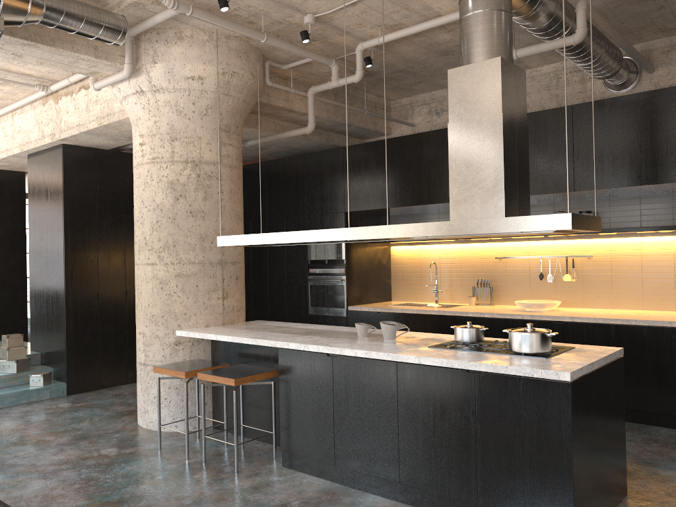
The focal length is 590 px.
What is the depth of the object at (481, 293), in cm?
729.1
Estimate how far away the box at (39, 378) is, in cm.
692.0
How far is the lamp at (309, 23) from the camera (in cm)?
534.2
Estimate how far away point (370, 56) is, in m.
6.01
